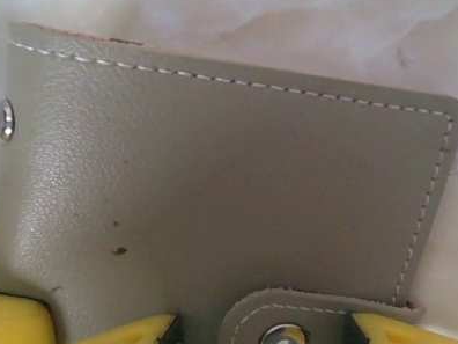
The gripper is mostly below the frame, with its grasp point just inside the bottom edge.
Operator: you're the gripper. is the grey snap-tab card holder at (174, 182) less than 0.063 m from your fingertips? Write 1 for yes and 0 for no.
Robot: 1
